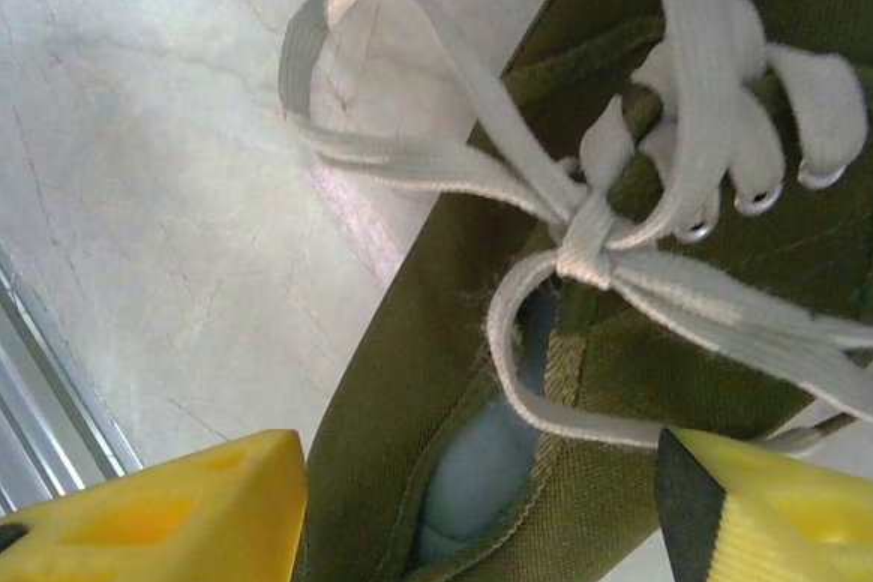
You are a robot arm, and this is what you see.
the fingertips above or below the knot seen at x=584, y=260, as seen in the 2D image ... below
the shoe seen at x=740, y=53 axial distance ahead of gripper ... 2.7 cm
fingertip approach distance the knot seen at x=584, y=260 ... 0.9 cm
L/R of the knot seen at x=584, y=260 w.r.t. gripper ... right
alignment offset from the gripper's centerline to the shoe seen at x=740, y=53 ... 4.0 cm right and 5.8 cm up
